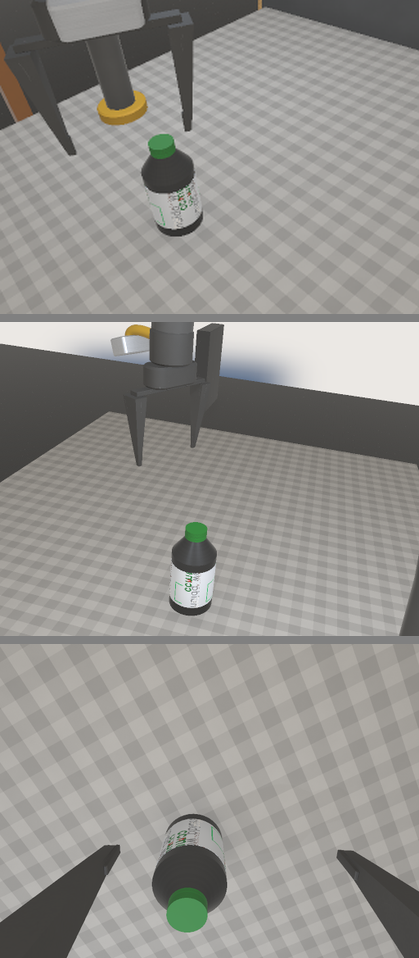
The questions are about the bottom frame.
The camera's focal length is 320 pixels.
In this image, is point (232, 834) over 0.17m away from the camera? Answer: yes
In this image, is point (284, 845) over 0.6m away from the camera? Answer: no
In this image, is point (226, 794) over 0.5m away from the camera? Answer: no
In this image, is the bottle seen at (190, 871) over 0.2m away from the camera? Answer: yes
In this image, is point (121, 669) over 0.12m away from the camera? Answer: yes
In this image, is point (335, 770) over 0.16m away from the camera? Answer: yes
